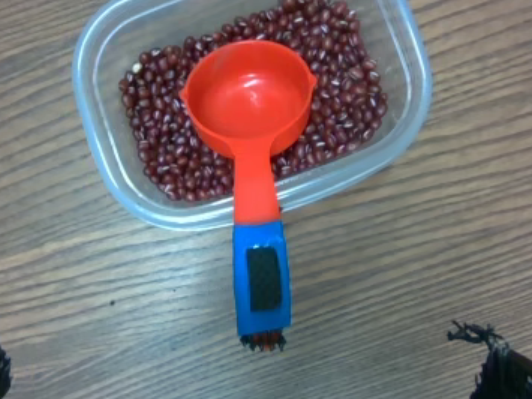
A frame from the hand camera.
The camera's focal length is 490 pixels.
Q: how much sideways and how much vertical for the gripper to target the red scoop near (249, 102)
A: 0.0 centimeters right; 0.6 centimeters up
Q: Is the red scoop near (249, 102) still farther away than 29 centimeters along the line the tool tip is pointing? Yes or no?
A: no
